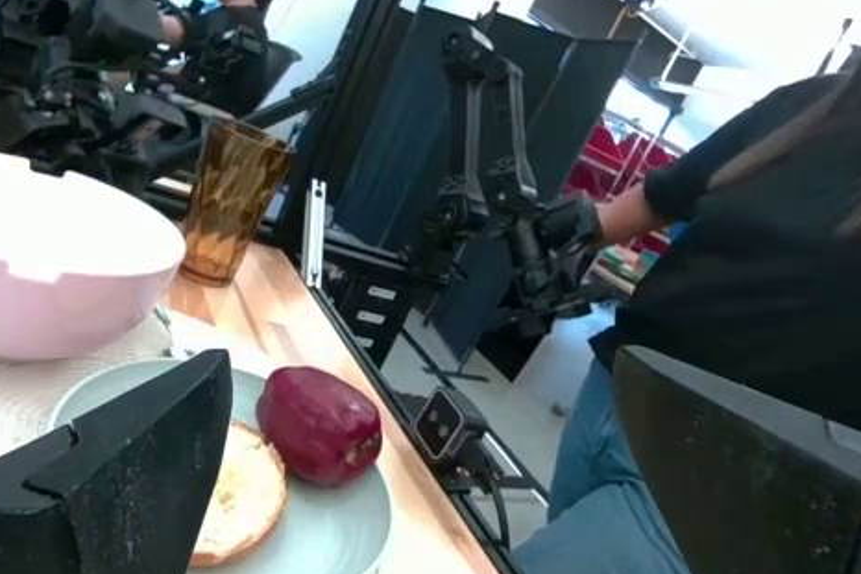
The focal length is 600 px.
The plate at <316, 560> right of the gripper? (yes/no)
No

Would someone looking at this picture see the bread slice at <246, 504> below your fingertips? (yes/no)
Yes

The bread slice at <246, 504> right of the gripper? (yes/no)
No

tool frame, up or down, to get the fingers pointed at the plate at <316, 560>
down

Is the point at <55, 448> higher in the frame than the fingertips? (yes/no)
No

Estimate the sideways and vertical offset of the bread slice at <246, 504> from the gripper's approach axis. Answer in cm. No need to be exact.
7 left and 16 down

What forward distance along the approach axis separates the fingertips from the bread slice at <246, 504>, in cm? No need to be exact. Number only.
15

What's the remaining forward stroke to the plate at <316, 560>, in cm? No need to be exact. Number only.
15

